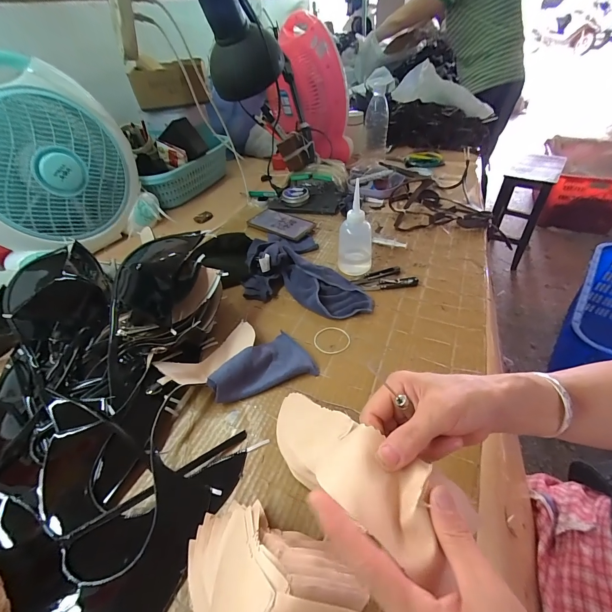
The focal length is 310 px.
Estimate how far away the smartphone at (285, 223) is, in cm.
74.4
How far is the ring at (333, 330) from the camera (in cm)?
49.6
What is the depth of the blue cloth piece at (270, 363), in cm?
44.6
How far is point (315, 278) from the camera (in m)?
0.552
